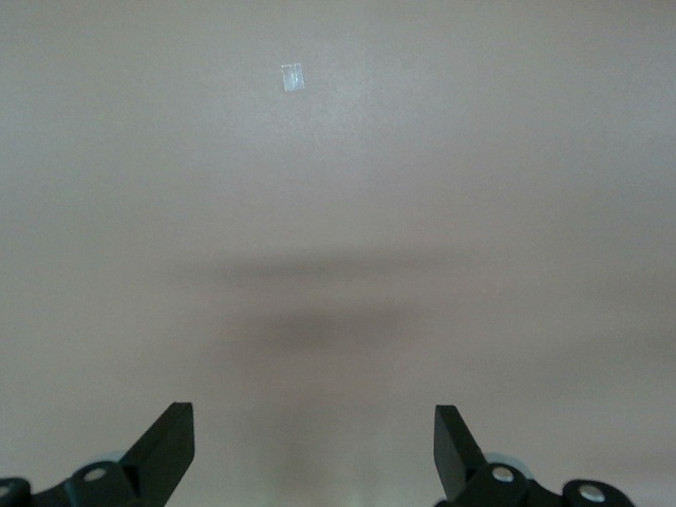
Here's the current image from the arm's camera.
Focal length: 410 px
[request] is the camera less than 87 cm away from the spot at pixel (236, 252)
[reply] Yes.
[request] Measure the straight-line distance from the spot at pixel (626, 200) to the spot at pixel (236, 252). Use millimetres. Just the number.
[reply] 524
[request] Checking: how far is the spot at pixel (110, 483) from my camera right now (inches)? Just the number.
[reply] 4.0
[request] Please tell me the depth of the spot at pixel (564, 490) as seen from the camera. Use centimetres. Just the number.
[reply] 9.9
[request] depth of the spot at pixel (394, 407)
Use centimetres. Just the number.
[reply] 60.7
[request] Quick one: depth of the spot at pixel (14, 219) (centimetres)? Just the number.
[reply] 52.6
